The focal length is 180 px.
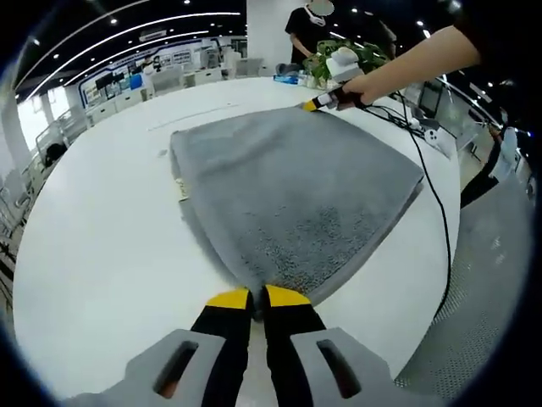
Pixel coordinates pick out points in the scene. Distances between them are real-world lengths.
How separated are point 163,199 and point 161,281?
10.1 cm

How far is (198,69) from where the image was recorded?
2.011m

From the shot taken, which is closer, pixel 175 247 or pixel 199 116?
pixel 175 247

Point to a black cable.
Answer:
(439, 203)

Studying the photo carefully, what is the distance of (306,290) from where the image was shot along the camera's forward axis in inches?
4.52

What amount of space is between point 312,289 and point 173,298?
0.108 metres

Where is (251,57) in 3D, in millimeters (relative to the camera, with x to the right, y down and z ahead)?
(-283, -2961, 2654)

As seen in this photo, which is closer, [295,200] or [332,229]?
[332,229]

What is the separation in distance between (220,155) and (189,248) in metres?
0.128

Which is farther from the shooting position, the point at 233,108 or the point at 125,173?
the point at 233,108

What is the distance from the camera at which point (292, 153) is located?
230mm

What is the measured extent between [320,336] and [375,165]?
242mm

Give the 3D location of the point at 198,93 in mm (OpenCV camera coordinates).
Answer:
(-281, -474, 611)

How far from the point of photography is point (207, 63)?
7.722 ft

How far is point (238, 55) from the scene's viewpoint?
89.97 inches

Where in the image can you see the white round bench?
[102, 254]

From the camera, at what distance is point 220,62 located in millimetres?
2445

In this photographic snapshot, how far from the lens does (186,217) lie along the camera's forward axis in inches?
6.78

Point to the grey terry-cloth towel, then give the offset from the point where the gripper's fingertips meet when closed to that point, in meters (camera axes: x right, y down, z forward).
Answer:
(292, 186), offset (0.031, -0.071, 0.060)

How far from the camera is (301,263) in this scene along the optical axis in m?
0.129
